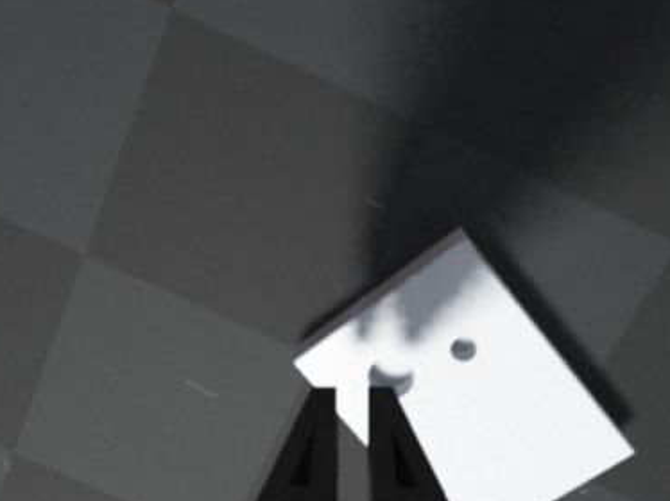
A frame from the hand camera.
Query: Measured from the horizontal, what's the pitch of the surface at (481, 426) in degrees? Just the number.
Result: 0
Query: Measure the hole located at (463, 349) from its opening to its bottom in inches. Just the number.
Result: 0.2
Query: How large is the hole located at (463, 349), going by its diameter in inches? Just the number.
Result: 0.2
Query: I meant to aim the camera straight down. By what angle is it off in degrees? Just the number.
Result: 17
